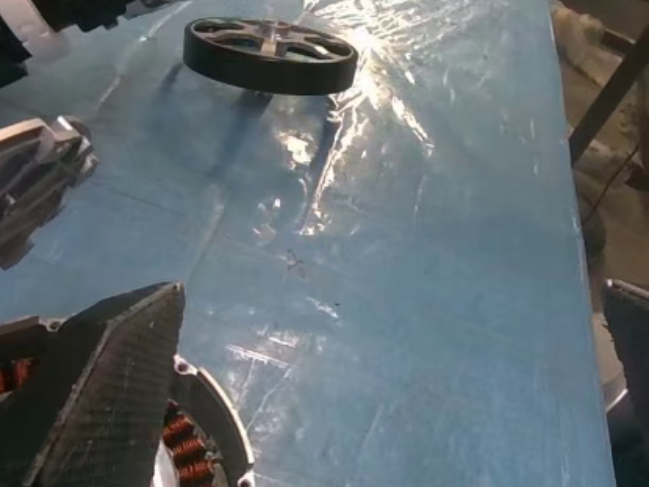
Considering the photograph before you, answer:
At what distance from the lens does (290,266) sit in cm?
23.1

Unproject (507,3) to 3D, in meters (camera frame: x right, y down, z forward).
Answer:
(0.140, -0.183, 0.466)

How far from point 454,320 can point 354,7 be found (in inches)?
9.52

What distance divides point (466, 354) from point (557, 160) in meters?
0.160

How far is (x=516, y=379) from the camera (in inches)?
8.86

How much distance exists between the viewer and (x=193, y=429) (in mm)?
147

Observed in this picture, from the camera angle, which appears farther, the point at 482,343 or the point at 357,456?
the point at 482,343

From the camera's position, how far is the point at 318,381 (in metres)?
0.201

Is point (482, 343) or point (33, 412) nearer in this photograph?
point (33, 412)

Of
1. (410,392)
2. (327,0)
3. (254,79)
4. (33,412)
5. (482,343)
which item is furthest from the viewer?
(327,0)

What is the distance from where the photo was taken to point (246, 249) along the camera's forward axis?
0.232 meters

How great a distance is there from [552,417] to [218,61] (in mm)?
191

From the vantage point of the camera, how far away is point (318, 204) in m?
0.259

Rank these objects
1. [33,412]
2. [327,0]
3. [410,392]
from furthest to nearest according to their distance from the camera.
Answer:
[327,0] → [410,392] → [33,412]

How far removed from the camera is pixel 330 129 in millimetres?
298

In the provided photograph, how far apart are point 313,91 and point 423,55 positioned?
5.21 inches

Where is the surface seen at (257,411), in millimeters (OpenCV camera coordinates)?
(-20, 51, 189)

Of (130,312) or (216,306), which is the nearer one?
(130,312)

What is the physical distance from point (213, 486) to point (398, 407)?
3.21 inches

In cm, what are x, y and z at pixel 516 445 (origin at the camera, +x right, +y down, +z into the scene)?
(6.5, 6.8, 20.6)

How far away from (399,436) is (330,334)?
1.64 inches

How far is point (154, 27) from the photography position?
316mm

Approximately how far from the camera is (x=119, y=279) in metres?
0.207
